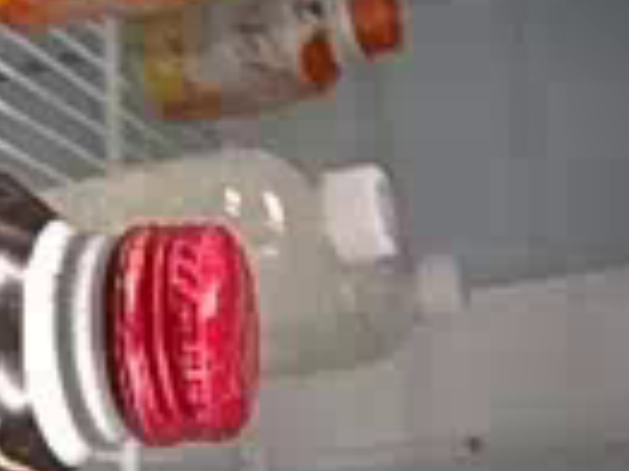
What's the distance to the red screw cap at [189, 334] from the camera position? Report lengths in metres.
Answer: Roughly 0.175 metres.
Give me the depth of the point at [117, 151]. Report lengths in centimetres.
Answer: It's about 50.9 centimetres away.
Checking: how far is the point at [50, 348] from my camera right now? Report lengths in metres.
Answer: Around 0.174 metres.
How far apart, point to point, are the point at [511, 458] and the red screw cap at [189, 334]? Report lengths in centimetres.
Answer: That's roughly 44.0 centimetres.
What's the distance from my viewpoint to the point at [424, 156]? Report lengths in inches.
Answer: Its depth is about 25.1 inches.
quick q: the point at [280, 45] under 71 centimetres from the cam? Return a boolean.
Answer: True
